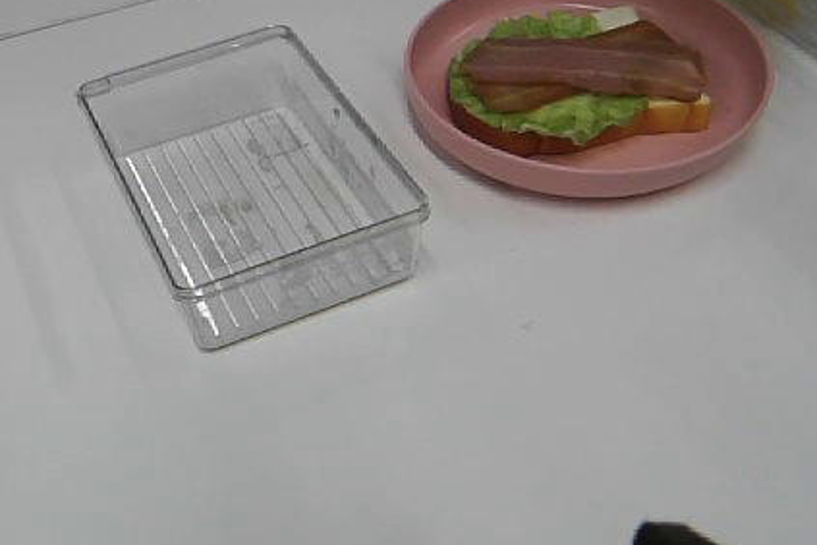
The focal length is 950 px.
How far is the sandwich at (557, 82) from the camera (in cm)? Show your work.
True size: about 14.6 cm
Edge pixels: (448, 97), (701, 63)
Size in pixels = sqrt((701 - 448)^2 + (97 - 63)^2) = 255 px
Depth = focal length * true size / size in pixels = 950 * 14.6 / 255 = 54.4 cm
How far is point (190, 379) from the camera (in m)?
0.47
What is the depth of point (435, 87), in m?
0.59
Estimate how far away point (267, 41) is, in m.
0.57
